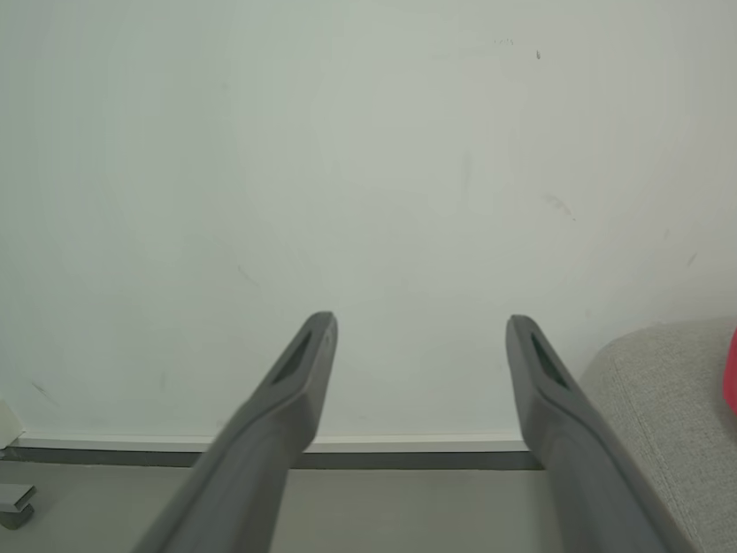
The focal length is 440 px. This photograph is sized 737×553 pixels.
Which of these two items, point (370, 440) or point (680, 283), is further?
point (370, 440)

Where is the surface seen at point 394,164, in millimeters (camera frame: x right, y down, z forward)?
(30, -131, 507)

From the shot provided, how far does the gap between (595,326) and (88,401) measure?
828 mm

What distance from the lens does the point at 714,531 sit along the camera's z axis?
0.751ft

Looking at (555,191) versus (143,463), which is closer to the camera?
(555,191)

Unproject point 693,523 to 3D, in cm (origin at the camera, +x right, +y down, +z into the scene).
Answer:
(19.6, 15.1, 24.0)

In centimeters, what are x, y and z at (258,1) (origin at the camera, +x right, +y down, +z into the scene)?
(-11.5, -28.9, 46.0)

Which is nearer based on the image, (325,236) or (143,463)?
(325,236)

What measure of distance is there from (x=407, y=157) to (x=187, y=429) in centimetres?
60.5

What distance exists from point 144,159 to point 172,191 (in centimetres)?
4.8

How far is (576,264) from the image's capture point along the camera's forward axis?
517 millimetres

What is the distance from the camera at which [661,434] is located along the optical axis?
0.973 ft

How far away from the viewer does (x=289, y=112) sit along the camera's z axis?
505 mm

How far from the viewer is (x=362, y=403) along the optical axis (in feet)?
2.256

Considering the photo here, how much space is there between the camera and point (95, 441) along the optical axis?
0.839 meters

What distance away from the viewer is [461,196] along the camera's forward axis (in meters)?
0.507

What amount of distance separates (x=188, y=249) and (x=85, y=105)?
0.206 meters

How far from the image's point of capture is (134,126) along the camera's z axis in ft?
1.810

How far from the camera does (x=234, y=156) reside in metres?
0.542

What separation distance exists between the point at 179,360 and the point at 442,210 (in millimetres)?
476

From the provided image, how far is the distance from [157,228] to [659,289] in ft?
2.158
